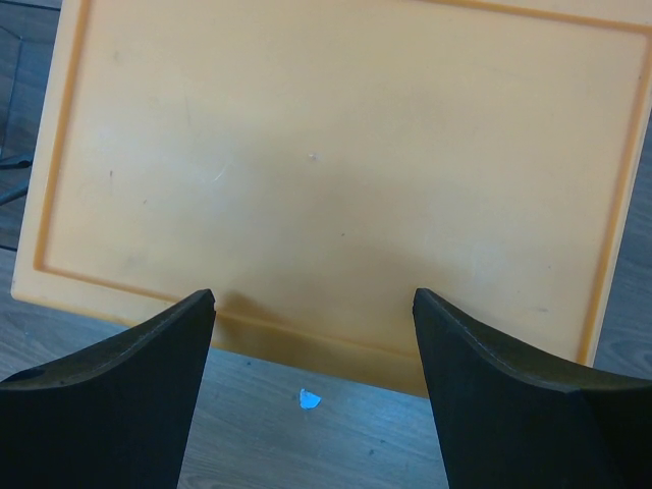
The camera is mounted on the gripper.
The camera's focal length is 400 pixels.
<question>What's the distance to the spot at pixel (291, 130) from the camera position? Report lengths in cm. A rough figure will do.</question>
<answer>Maybe 16 cm.</answer>
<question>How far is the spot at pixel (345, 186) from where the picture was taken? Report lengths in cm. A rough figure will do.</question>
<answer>That's 15 cm.</answer>
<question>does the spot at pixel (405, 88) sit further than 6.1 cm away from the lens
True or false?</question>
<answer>True</answer>
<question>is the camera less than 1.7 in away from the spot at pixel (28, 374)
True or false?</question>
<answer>False</answer>
